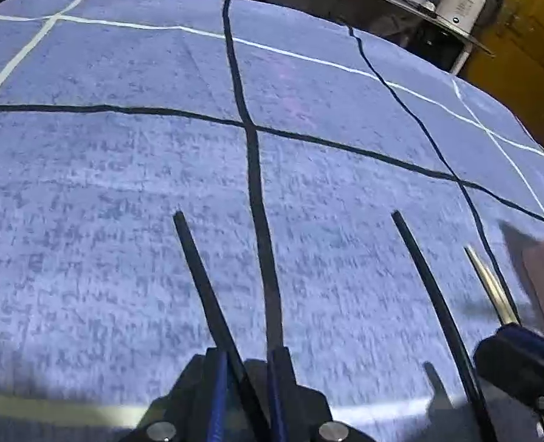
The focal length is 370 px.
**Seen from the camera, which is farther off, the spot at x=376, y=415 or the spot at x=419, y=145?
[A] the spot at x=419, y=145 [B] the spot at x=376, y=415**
[A] the spot at x=419, y=145

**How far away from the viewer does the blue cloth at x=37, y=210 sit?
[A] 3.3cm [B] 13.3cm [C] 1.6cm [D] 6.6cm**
[B] 13.3cm

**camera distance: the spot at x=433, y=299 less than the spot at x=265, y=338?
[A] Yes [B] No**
[B] No

